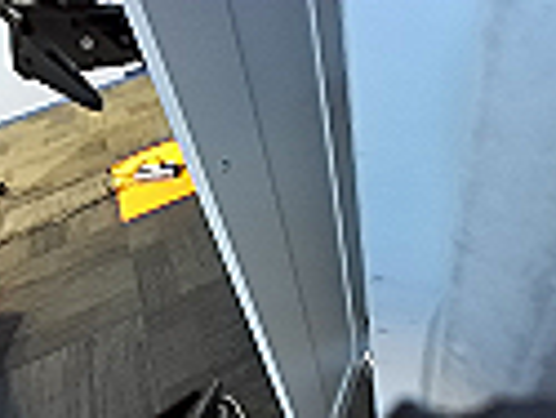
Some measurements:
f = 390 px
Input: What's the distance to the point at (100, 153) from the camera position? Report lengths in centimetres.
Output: Roughly 241.3cm from the viewpoint.
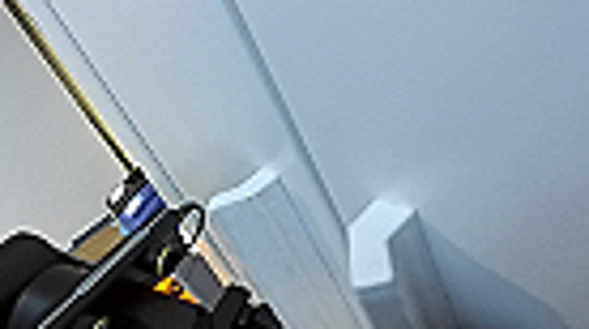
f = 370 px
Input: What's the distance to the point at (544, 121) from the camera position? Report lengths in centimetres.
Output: Roughly 6.4cm from the viewpoint.
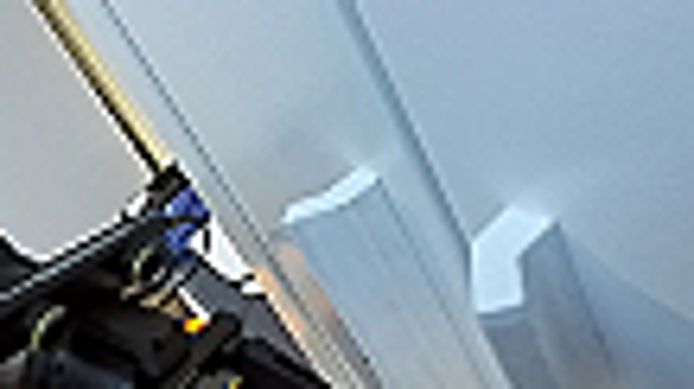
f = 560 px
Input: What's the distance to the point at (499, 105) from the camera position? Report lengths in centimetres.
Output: Roughly 11.3cm from the viewpoint.
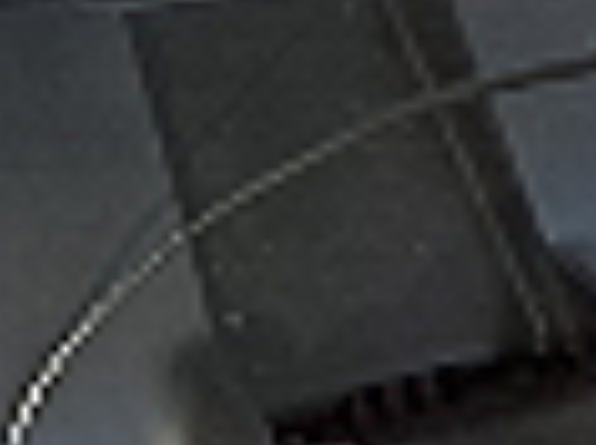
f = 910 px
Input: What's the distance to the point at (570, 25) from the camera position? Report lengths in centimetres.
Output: Roughly 56.8cm from the viewpoint.
